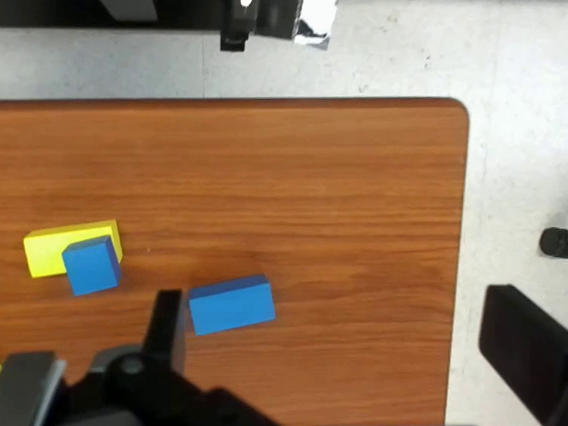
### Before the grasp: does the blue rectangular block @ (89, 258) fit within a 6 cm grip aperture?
yes

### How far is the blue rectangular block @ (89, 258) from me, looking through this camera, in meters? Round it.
roughly 0.35 m

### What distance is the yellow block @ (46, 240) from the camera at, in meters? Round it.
roughly 0.37 m

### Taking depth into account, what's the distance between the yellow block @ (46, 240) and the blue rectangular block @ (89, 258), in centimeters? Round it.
roughly 5 cm

